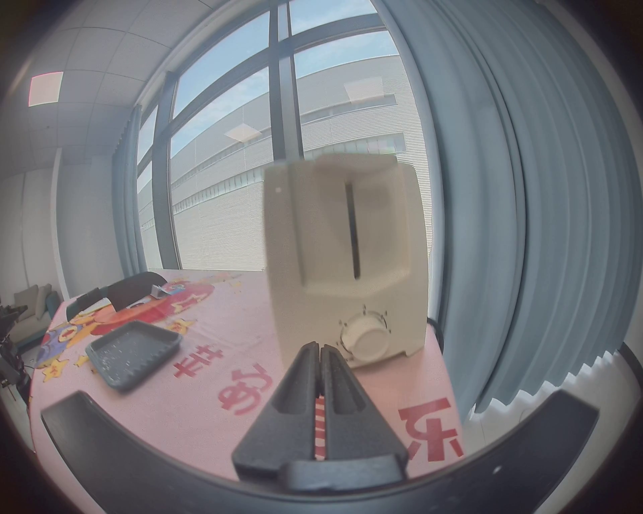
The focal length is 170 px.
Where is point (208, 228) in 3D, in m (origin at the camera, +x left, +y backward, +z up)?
(0.807, -1.104, 0.195)

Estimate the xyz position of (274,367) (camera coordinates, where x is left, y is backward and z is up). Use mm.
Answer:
(42, -138, -101)

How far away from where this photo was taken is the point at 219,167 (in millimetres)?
980

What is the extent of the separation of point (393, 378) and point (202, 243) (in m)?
1.457

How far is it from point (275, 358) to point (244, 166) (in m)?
1.050

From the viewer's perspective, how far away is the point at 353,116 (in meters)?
0.637

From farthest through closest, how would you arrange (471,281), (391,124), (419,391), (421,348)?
(391,124)
(471,281)
(421,348)
(419,391)

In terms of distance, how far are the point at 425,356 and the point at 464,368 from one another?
54.2cm

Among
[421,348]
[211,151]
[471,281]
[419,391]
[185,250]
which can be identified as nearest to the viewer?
[419,391]

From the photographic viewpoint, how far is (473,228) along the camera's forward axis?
35.5 centimetres

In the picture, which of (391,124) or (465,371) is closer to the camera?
(465,371)

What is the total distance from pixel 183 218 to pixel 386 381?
1743 millimetres

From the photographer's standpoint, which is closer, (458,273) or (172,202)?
(458,273)

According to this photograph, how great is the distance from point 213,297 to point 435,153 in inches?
25.66

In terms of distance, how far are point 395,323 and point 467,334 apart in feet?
1.660

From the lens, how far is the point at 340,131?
67.5 centimetres

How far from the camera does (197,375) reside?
12.1 centimetres

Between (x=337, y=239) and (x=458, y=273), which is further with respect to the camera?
(x=458, y=273)

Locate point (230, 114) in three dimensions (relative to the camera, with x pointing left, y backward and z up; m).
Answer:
(0.596, -0.865, 0.928)

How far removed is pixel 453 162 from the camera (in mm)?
358

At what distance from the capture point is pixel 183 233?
1.289 m

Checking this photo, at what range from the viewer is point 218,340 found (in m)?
0.177

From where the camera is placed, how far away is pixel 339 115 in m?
0.658
